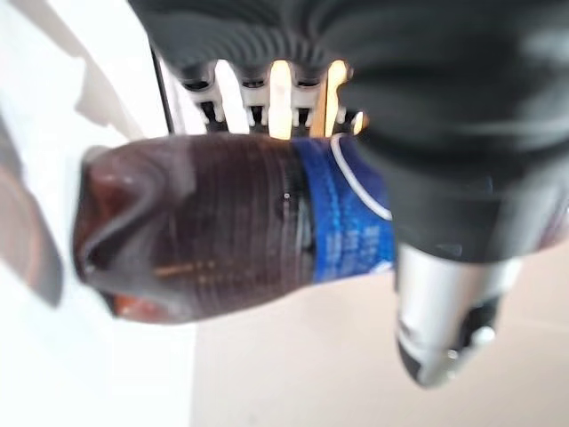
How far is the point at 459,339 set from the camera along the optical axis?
0.076 metres

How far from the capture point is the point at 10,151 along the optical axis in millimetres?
54

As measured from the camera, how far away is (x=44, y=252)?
0.061m

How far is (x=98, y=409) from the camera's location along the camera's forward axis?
7.9cm

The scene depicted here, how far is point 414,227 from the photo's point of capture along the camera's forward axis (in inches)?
2.45

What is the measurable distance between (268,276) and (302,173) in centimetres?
3.2

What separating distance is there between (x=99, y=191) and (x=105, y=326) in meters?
0.042

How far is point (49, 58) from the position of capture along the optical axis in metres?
0.071

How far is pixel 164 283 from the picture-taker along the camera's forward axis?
7.3cm

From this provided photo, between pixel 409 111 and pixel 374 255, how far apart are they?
4.8cm

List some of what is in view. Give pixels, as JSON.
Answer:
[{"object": "dark bottle", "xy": [204, 237]}]

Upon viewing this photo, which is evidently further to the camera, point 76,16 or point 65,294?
point 76,16

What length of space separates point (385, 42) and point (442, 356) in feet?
0.268

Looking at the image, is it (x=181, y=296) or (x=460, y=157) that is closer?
(x=460, y=157)

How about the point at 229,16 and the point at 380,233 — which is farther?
the point at 380,233

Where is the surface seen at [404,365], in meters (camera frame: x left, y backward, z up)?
(-0.037, -0.092, -0.045)

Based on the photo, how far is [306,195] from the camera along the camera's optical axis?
81 mm

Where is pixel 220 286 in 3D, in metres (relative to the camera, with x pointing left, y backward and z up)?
(0.020, -0.076, -0.015)
